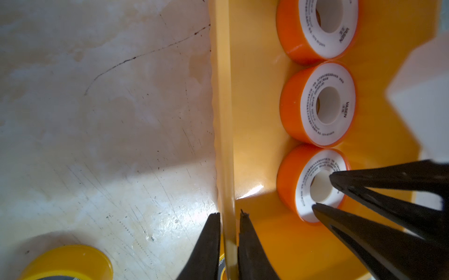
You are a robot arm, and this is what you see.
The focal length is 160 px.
Left of the end effector or right of it, where's the matching spool @ (x=304, y=188)?

Right, I think.

Project the fingertip-to-matching spool @ (x=304, y=188) vector onto the approach axis: how long is it?

48 millimeters forward.

